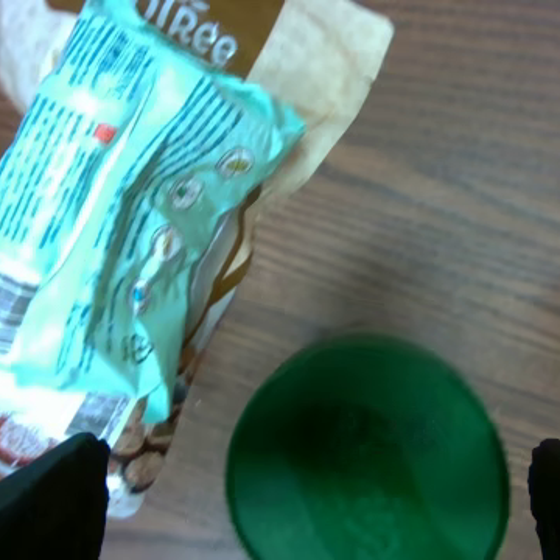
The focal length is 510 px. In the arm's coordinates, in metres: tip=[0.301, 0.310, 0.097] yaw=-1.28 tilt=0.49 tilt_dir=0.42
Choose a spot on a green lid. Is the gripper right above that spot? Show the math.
Green lid: at (367, 467)
Where the gripper would land: (335, 438)
Error right in the picture ≈ 0.007 m
Error up in the picture ≈ -0.006 m
Picture right, in the arm's axes = (cos(yaw), sin(yaw)) = (cos(-1.28), sin(-1.28)) = (0.287, -0.958)
Picture up, in the arm's axes = (-sin(yaw), cos(yaw)) = (0.958, 0.287)
Move = error right · picture right + error up · picture up = 0.007 · (0.287, -0.958) + (-0.006) · (0.958, 0.287) = (-0.004, -0.008) m
New position = tip + move = (0.301, 0.310) + (-0.004, -0.008) = (0.297, 0.302) m
Distance to move = √((-0.004)² + (-0.008)²) = 0.009 m
Lined up (within 0.02 m)? 0.009 < 0.02, so yes
